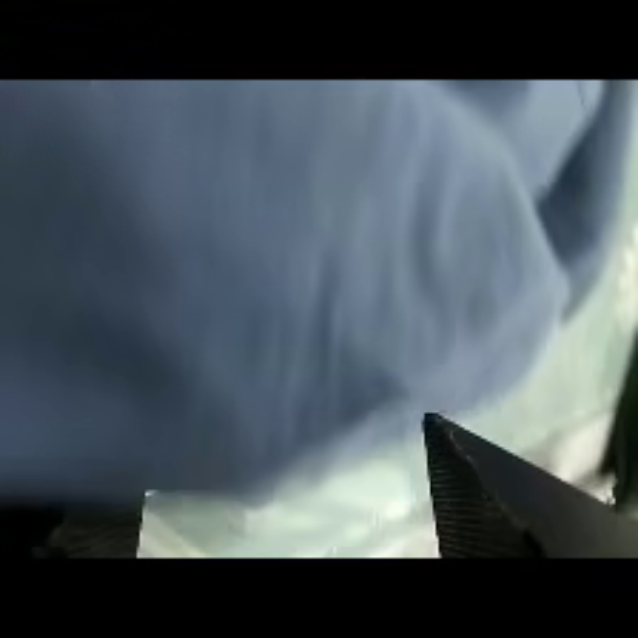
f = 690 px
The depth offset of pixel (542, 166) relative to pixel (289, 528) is 0.09 m.
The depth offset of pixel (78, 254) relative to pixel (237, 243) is -0.04 m.
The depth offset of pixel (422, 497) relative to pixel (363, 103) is 0.11 m.
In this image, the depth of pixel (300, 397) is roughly 0.27 m.
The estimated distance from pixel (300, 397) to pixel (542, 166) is 0.21 m.
